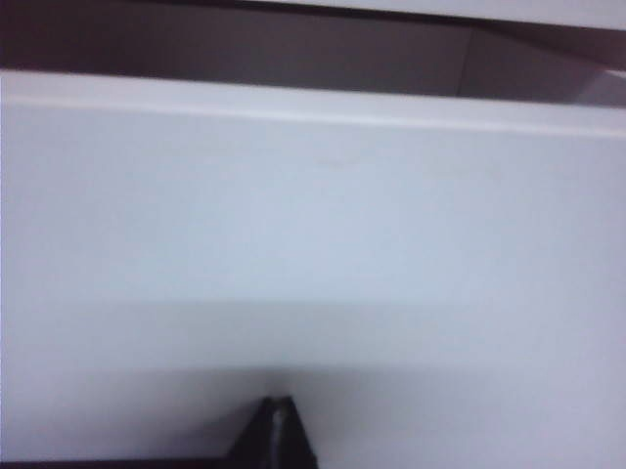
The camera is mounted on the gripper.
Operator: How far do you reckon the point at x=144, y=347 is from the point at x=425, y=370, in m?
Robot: 0.071
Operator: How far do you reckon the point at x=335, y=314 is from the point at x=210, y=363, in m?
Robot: 0.033
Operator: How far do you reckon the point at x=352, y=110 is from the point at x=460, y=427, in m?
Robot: 0.095
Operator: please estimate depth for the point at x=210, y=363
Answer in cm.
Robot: 10.8
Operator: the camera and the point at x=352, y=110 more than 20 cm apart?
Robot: Nope.
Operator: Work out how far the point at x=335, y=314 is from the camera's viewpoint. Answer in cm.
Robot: 10.7
